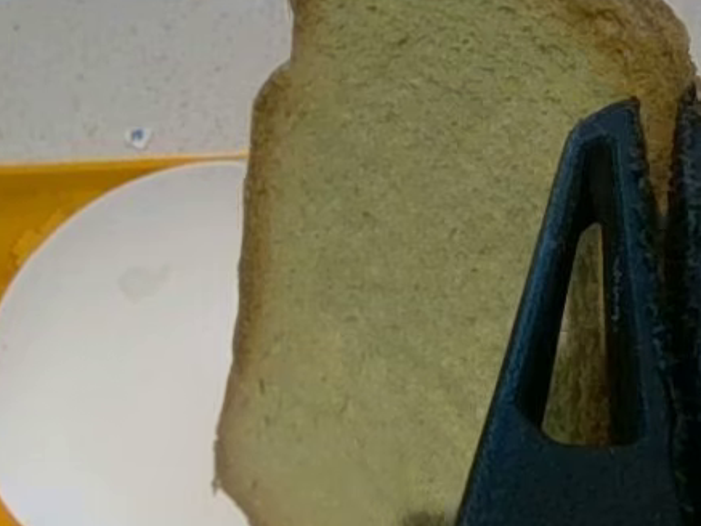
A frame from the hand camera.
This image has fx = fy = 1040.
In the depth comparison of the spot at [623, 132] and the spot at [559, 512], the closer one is the spot at [559, 512].
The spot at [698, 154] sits 4.3 inches from the camera.
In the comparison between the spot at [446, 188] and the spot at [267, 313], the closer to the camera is the spot at [446, 188].
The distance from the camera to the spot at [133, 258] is 21.4 inches.
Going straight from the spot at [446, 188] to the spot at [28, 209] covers 18.3 inches.
